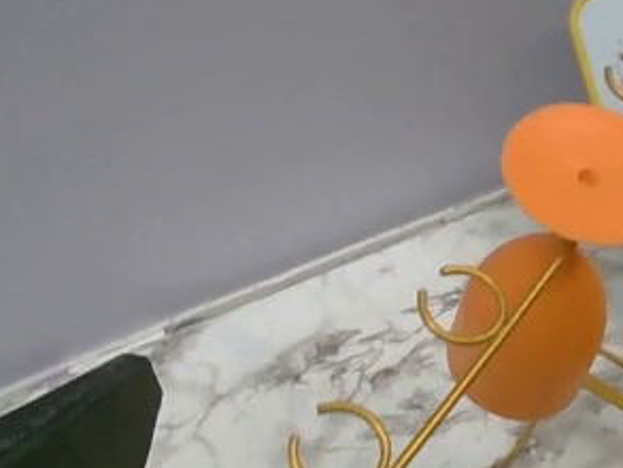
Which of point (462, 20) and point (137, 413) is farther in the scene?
point (462, 20)

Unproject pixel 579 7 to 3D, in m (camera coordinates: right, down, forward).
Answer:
(0.197, -0.167, 0.597)

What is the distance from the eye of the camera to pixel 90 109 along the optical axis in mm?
585

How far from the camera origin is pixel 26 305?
0.696m

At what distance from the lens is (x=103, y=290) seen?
2.343ft

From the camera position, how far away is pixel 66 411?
11.9cm

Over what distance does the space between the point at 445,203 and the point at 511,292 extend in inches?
16.02

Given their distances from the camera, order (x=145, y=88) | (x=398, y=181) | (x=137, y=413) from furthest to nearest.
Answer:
(x=398, y=181) > (x=145, y=88) > (x=137, y=413)

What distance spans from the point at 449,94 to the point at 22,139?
326 millimetres

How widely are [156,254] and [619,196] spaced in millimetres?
452

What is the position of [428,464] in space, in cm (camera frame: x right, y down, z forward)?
(9.0, 17.7, 62.8)

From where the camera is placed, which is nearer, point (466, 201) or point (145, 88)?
point (145, 88)

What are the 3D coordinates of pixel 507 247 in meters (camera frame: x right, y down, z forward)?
(0.099, 0.007, 0.414)

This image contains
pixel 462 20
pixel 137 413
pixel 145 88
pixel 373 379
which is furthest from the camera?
pixel 373 379

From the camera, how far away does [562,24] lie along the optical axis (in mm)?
675

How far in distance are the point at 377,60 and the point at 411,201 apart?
0.174 meters

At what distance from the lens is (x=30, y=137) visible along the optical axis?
1.920 feet

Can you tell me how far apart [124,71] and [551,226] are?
342 mm

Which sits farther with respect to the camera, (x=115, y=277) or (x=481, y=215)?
(x=481, y=215)

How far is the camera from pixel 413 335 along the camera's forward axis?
2.317ft

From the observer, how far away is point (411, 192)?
2.503 ft

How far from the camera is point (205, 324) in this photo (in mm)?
753

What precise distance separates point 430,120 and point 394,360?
20.5cm
